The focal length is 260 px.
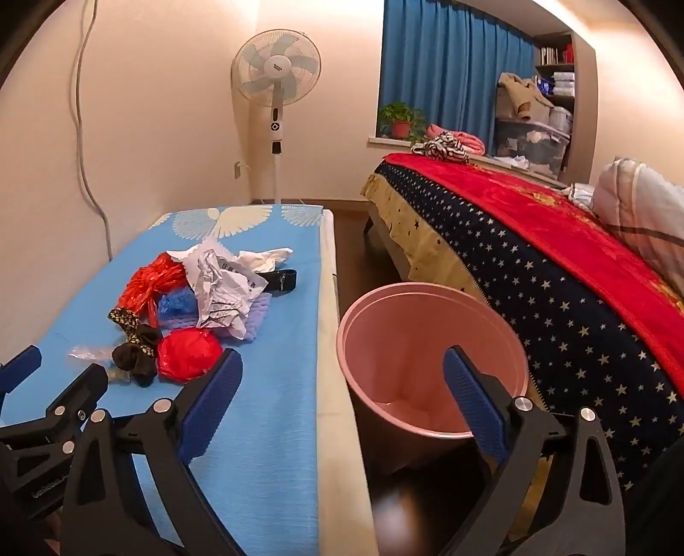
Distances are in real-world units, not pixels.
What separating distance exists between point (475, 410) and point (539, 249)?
300 mm

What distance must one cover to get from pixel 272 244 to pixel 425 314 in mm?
298

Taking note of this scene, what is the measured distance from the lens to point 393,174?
0.90 meters

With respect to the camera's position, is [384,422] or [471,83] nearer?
[384,422]

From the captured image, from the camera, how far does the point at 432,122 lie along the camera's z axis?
6.255ft

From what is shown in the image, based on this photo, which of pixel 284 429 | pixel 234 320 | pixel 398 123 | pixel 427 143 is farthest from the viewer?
pixel 398 123

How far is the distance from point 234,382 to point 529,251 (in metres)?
0.36

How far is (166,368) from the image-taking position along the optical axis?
0.694 feet

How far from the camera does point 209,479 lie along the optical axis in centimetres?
14.1

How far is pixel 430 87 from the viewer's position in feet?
5.77

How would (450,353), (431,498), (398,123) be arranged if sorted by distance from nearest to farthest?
(450,353), (431,498), (398,123)

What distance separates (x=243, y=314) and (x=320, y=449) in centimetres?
16.0

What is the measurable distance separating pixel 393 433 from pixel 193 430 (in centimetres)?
21.1

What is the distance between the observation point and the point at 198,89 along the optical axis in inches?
25.69

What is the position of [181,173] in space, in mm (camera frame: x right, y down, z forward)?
(-519, -351, 688)

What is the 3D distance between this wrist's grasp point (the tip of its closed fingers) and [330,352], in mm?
152

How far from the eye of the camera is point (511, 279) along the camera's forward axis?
1.026 ft

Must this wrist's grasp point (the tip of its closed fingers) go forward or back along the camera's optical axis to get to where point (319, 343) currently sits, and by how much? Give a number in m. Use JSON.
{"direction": "forward", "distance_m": 0.147}

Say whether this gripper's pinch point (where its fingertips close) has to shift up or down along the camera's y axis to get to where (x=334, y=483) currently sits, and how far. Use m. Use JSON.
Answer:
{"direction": "down", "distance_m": 0.109}

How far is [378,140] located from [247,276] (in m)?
1.50

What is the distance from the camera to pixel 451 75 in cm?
165.3

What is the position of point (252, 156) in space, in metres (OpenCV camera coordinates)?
(-0.554, -0.780, 1.448)

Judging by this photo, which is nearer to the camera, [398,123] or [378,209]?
[378,209]

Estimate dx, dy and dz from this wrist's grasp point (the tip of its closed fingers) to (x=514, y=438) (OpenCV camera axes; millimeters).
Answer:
(48, 8, -77)

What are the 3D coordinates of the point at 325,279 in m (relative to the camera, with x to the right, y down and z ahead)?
(-0.024, -0.003, 0.383)

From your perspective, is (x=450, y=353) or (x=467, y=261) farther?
(x=467, y=261)

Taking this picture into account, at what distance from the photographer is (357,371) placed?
1.292 ft
